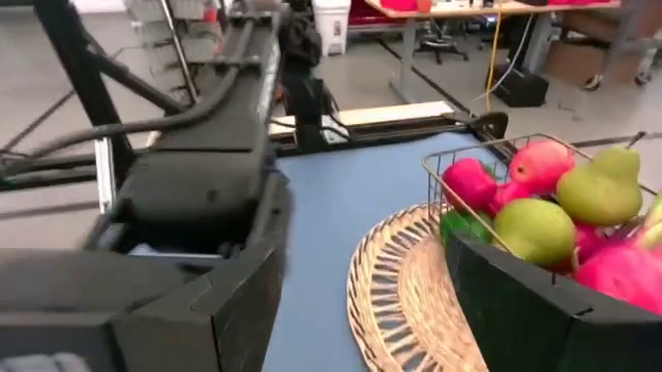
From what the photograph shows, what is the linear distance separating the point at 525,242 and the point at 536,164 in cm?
12.1

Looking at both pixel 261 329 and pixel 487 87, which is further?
pixel 487 87

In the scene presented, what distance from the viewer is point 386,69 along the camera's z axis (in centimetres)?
338.6

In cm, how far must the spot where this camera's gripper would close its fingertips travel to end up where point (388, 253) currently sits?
36.6

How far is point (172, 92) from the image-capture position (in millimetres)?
2403

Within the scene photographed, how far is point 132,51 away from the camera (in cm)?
338.1

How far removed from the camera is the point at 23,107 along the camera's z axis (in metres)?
2.764

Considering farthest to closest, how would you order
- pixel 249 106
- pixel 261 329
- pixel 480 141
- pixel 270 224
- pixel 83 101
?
pixel 480 141
pixel 83 101
pixel 249 106
pixel 270 224
pixel 261 329

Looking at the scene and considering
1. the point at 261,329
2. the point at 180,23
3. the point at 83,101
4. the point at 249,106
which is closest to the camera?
the point at 261,329

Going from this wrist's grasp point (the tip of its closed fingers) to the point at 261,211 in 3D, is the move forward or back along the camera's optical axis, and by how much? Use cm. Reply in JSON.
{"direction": "forward", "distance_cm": 5.0}

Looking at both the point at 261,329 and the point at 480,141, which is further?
the point at 480,141

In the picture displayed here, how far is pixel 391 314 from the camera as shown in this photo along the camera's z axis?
1.275 feet

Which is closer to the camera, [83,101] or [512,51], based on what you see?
[83,101]

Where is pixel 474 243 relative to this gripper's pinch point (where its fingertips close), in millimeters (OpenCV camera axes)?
(29, -3, -16)

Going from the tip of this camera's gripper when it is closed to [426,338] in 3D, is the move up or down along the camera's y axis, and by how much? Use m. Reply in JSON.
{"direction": "down", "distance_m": 0.148}

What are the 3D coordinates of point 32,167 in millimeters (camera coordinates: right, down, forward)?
(-563, -36, 621)

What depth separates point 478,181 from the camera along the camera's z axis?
0.393 m

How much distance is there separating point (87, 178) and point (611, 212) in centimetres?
79.2

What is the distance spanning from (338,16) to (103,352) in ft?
12.494

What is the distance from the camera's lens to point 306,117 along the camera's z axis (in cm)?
64.1

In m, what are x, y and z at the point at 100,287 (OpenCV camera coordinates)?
(-0.066, 0.029, 0.094)

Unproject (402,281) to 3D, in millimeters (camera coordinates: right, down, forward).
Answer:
(90, 120, 424)

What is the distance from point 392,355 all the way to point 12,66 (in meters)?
4.731

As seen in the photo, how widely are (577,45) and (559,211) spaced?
349.9 centimetres

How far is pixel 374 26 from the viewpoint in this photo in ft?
12.115

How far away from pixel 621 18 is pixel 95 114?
3623 mm

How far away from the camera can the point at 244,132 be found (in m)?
0.185
